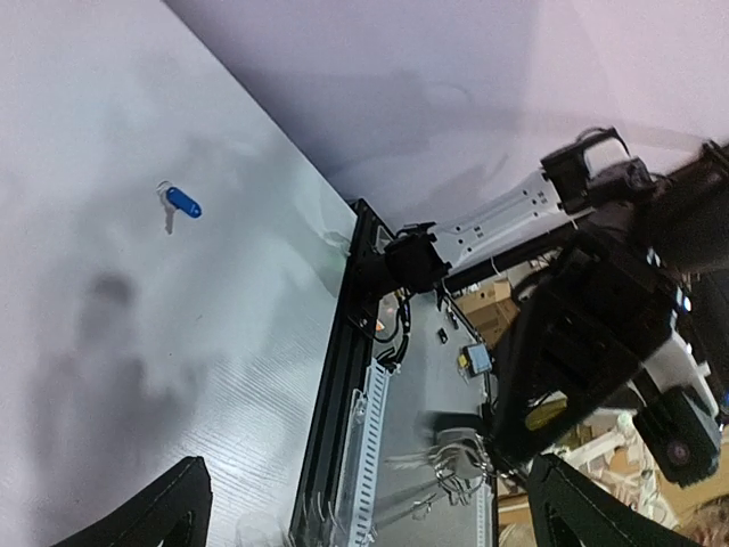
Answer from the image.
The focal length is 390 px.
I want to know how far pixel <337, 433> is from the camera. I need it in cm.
46

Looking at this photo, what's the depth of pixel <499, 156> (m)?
0.68

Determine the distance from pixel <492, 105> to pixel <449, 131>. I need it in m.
0.09

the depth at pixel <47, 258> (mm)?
255

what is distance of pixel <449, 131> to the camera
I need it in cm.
66

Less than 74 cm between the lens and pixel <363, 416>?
yes

